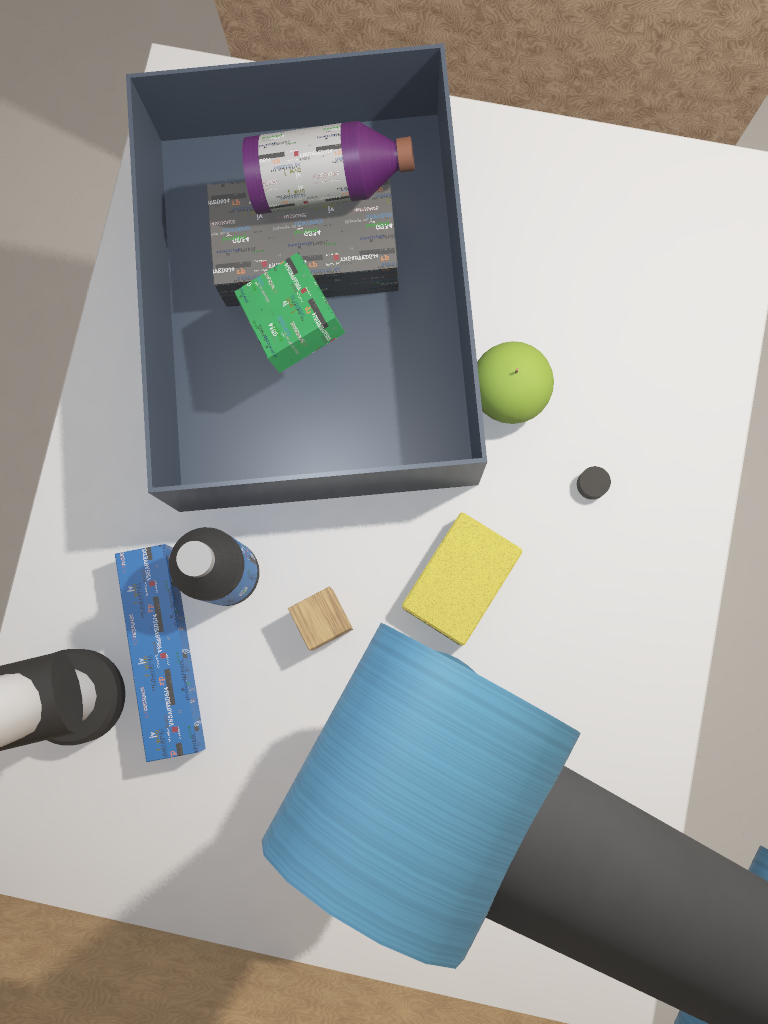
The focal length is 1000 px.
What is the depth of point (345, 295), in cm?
102.4
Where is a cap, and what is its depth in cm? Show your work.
Pixel: (593, 482)
Opposite edges: (581, 494), (605, 470)
Span in pixels = √((605 - 581)² + (494 - 470)²) = 34 px
Physical span ≈ 3.3 cm
Distance = focal length · physical span / span in pixels = 1000 · 3.3 / 34 = 97.1 cm
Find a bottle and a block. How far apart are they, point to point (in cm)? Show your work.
Bottle: at (320, 165), depth ≈ 89.7 cm
Block: at (320, 618), depth ≈ 93.8 cm
Gap in the image plane ≈ 41.0 cm
Depth gap = 93.8 - 89.7 = 4.1 cm
Distance = √(gap in the image plane² + depth gap²) = √(41.0² + 4.1²) = 41.2 cm
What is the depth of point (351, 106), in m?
1.021
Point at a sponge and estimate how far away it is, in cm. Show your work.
Pixel: (462, 579)
Opposite edges: (432, 626), (492, 531)
Span in pixels = √((492 - 432)² + (626 - 531)²) = 112 px
Physical span ≈ 10.8 cm
Distance = focal length · physical span / span in pixels = 1000 · 10.8 / 112 = 96.4 cm
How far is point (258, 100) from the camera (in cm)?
99.6
